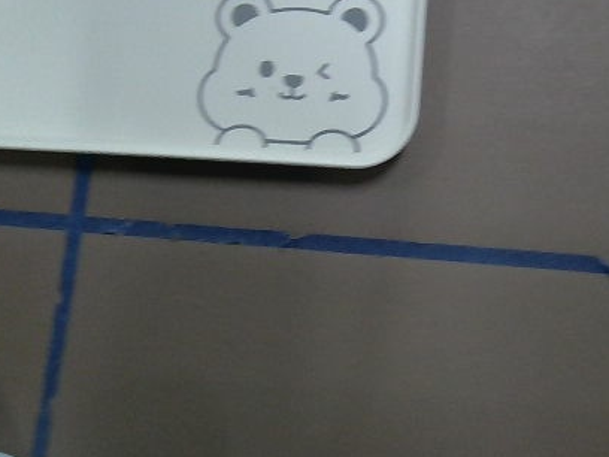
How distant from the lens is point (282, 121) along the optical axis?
1.358ft

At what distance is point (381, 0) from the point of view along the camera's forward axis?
41.7 centimetres

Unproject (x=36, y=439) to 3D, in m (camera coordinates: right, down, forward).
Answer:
(-0.153, 0.121, 0.406)

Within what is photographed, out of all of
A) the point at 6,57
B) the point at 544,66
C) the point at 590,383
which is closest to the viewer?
the point at 590,383

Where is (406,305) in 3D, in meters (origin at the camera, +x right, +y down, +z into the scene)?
(0.059, 0.044, 0.393)

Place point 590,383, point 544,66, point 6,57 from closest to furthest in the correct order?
point 590,383
point 544,66
point 6,57

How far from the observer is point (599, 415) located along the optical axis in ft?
1.229

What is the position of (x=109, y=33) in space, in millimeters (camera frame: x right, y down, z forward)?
(-120, -121, 433)

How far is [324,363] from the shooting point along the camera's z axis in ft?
1.294

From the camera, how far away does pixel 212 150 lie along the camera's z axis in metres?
0.414

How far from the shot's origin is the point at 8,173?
0.429 metres

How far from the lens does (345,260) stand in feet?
1.314

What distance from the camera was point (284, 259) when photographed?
1.326ft

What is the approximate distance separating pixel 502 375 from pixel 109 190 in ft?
0.832

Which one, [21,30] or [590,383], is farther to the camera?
[21,30]

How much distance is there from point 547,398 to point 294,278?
15.7 centimetres

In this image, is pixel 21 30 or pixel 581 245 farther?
pixel 21 30

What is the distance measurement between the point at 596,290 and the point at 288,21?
24.1cm

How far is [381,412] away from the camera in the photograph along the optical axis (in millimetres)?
387

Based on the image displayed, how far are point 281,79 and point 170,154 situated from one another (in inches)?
3.14

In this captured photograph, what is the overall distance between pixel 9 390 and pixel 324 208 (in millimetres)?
211

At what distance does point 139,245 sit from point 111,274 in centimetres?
2.3

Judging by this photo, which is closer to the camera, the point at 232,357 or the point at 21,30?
the point at 232,357
